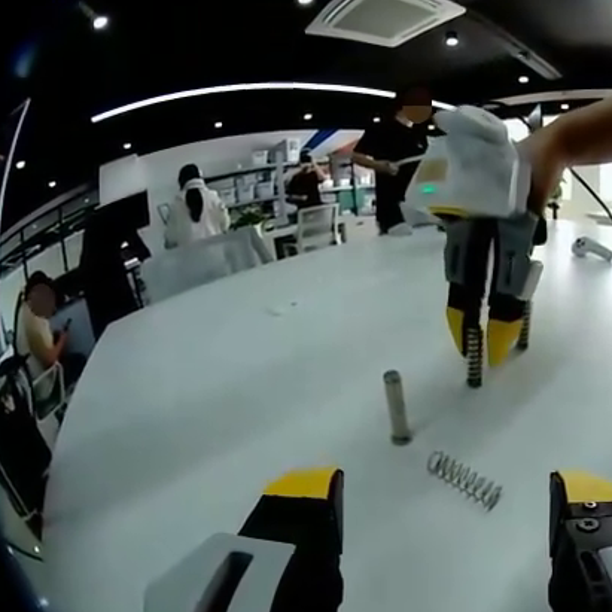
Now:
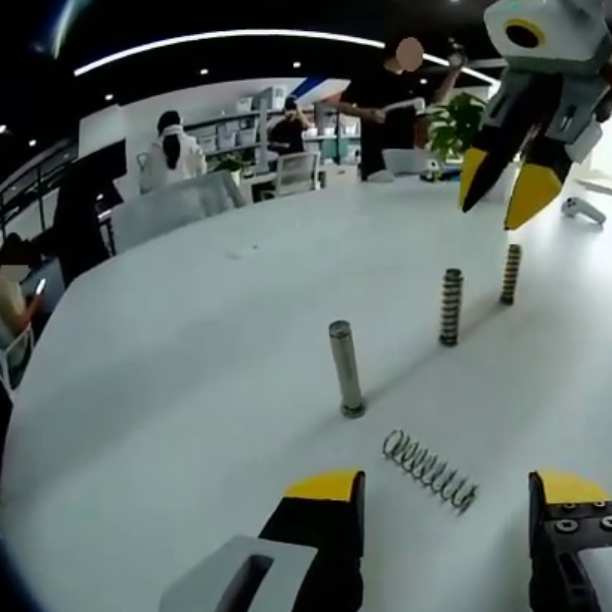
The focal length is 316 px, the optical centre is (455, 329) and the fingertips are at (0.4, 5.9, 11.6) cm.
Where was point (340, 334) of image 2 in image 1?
[392, 380]
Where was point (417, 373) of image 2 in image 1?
[453, 409]
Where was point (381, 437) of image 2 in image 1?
[426, 457]
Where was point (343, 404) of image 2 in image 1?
[392, 435]
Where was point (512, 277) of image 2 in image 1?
[526, 325]
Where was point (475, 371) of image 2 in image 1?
[499, 405]
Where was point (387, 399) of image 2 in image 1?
[430, 430]
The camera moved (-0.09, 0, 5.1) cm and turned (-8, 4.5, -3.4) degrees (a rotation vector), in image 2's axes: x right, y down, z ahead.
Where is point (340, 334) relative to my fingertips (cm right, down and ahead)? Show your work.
In image 1: (392, 380)
Lens distortion: too large to triangulate
Depth ≈ 14.8 cm
Right of the camera ≈ -5.7 cm
Down from the camera ≈ 0.3 cm
Offset = (right, down, depth) - fingertips = (-5.7, 0.3, 14.8) - (0.4, 5.9, 11.6) = (-6.1, -5.6, 3.2) cm
Between the fingers? no
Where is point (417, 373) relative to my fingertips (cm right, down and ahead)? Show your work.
In image 1: (453, 409)
Lens distortion: too large to triangulate
Depth ≈ 21.4 cm
Right of the camera = (x - centre x) · depth / focal length = (417 - 455) · 21.4 / 316 = -2.6 cm
Down from the camera = (y - centre y) · depth / focal length = (373 - 329) · 21.4 / 316 = 3.0 cm
Offset = (right, down, depth) - fingertips = (-2.6, 3.0, 21.4) - (0.4, 5.9, 11.6) = (-3.0, -2.9, 9.8) cm
Between the fingers? no
